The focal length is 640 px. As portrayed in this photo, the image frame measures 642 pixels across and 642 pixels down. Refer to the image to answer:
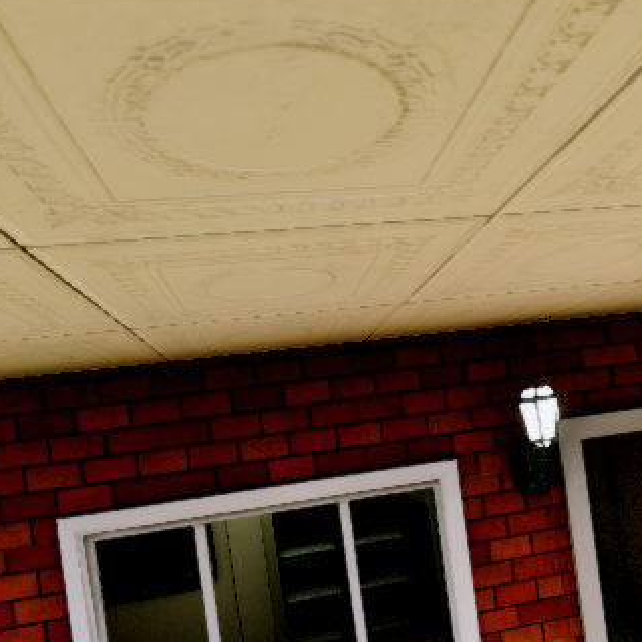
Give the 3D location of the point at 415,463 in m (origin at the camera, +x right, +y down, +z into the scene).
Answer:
(0.52, 0.78, 3.37)

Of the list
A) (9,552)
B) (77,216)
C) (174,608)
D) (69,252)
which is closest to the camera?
(77,216)

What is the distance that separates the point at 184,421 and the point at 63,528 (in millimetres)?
750

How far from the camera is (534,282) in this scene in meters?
2.39

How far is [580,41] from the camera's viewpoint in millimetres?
838

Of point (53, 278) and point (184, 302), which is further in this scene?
point (184, 302)

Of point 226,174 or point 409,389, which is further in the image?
point 409,389

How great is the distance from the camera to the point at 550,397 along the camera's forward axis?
3150 mm

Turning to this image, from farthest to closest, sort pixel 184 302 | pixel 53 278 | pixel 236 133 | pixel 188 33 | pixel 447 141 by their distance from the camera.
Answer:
1. pixel 184 302
2. pixel 53 278
3. pixel 447 141
4. pixel 236 133
5. pixel 188 33

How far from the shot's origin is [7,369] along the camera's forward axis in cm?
300

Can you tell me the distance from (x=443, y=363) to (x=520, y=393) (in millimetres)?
475

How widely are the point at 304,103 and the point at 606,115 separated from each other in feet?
1.62

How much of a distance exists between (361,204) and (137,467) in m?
2.36

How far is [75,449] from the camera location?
10.7 ft

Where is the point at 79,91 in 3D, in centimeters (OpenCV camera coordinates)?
(-28, -26, 87)

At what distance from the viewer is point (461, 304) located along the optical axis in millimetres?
2690

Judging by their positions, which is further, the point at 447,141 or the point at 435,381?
the point at 435,381

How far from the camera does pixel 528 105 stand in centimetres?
100

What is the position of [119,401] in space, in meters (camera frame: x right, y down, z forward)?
(-0.97, 0.42, 3.33)

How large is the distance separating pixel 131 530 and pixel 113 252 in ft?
7.01

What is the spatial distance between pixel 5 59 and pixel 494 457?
3.10 metres

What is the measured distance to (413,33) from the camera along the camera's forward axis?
800mm

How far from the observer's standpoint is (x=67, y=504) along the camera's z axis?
10.6 ft
